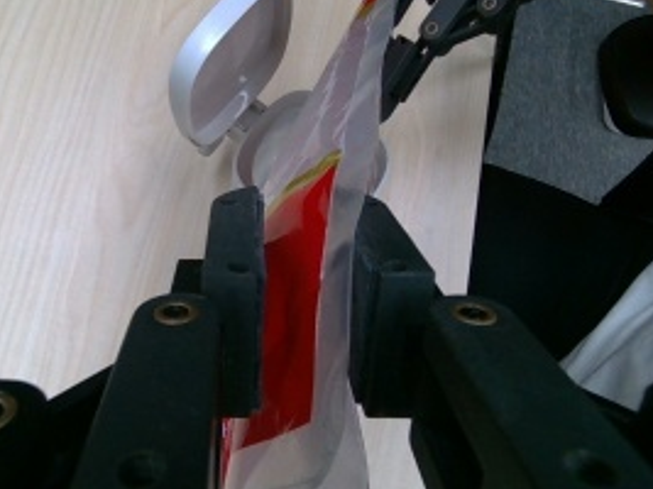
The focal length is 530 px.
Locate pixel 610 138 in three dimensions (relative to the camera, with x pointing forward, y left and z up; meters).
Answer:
(1.181, -0.585, 0.223)

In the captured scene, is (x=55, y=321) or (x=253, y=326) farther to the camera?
(x=55, y=321)

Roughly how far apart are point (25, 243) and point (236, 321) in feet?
1.050

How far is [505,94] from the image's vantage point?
3.809 feet

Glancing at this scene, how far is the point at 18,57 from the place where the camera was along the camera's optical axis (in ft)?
1.207

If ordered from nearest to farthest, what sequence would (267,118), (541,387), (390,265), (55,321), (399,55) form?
1. (541,387)
2. (390,265)
3. (399,55)
4. (267,118)
5. (55,321)

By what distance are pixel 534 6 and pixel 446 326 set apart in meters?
1.351

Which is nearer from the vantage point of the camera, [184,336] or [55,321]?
[184,336]

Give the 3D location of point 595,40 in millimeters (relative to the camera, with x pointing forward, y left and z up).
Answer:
(1238, -586, 451)

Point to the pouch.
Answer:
(297, 297)

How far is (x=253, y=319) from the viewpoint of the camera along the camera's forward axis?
8.4 centimetres

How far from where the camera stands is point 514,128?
3.757ft

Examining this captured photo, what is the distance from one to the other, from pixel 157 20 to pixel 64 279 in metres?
0.210

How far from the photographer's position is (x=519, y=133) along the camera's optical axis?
3.753ft

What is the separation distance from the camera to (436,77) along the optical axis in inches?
16.63

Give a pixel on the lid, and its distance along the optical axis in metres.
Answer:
(231, 57), 0.223 metres

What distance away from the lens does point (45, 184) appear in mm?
351

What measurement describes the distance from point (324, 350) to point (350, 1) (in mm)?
395

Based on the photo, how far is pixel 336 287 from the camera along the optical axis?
9.4 centimetres
